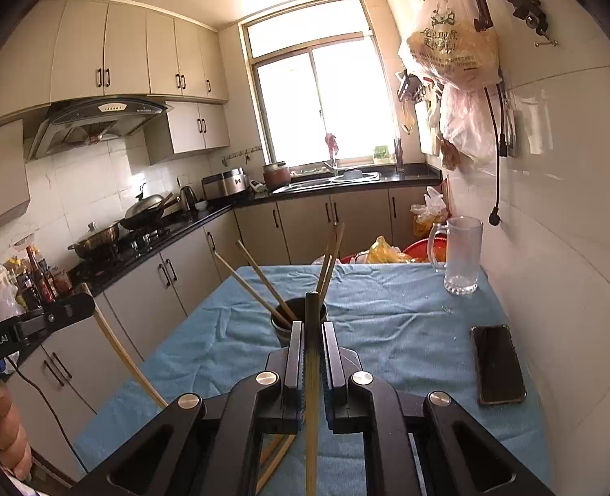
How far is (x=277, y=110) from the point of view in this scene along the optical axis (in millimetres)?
2050

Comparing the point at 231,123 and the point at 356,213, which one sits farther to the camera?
the point at 231,123

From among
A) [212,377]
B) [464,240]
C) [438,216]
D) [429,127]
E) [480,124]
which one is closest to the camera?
[212,377]

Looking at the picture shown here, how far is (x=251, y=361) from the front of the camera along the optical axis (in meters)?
0.403

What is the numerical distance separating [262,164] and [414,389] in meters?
2.188

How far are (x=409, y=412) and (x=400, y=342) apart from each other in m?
0.362

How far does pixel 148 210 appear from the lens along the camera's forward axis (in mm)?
1264

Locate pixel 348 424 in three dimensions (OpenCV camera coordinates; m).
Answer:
(0.013, 0.054, 0.063)

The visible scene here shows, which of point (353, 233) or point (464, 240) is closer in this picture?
point (464, 240)

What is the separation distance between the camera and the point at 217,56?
1.753 m

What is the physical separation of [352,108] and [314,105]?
32.9cm

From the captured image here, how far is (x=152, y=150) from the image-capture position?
1.561m

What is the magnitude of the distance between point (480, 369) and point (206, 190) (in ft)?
6.346

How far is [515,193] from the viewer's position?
17.86 inches

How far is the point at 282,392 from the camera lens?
72 mm

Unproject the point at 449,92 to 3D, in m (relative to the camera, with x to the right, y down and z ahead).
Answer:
(0.404, -0.451, 0.524)

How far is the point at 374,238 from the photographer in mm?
1587

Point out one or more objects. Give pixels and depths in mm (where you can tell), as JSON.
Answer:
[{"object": "glass mug", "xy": [462, 255]}, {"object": "dark cup", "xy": [281, 328]}, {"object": "black phone", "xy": [497, 363], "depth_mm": 265}, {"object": "blue cloth", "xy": [394, 308], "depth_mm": 467}, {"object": "stove counter", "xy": [141, 235], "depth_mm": 1257}]
